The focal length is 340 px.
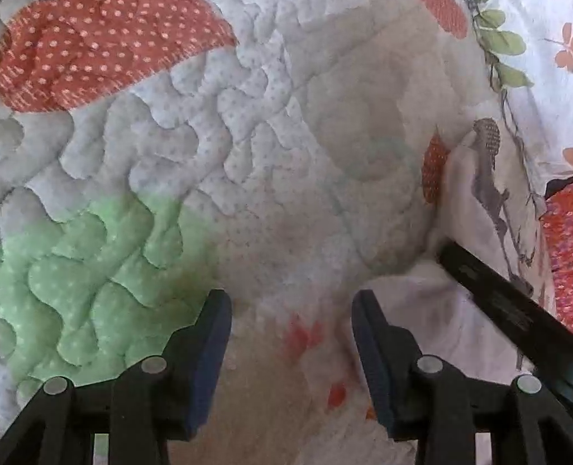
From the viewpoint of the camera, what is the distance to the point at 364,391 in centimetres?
19.7

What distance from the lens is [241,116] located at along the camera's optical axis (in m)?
0.135

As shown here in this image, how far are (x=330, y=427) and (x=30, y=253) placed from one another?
174 millimetres

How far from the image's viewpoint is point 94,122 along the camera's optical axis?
0.094 m

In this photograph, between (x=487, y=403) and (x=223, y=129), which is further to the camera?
(x=223, y=129)

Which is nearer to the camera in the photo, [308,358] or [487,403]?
[487,403]

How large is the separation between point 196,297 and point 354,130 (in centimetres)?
12.6

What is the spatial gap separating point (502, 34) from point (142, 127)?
389 millimetres

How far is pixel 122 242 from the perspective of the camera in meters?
0.104

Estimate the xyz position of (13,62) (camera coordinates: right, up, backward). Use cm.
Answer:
(-8.9, 5.3, -7.5)

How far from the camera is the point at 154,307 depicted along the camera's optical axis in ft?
0.369

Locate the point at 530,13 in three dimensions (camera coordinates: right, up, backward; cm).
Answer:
(28.0, 24.4, -25.6)

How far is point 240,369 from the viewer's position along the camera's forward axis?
137mm

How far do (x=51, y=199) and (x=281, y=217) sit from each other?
0.096 m

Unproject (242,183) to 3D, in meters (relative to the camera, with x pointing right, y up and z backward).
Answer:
(-0.018, 0.020, -0.138)

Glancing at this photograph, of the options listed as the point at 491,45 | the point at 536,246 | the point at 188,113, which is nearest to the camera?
the point at 188,113

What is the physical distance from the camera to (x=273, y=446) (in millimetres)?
149

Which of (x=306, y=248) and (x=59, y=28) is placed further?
(x=306, y=248)

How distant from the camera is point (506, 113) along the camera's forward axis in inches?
13.52

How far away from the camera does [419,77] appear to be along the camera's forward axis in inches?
9.16

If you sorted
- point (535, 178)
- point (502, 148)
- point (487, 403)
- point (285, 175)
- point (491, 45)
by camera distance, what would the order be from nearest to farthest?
1. point (487, 403)
2. point (285, 175)
3. point (491, 45)
4. point (502, 148)
5. point (535, 178)

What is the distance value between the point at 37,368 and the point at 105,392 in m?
0.039

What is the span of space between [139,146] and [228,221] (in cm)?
4.6
